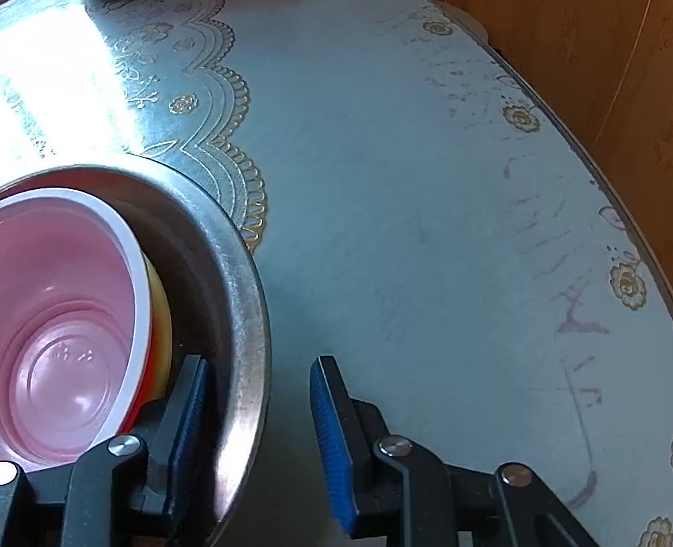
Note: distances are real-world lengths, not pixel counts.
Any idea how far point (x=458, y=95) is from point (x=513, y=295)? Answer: 148 mm
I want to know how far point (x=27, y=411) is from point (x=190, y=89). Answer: 229 mm
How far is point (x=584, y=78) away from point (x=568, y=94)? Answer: 87 mm
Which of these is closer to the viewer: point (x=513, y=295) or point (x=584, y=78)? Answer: Point (x=513, y=295)
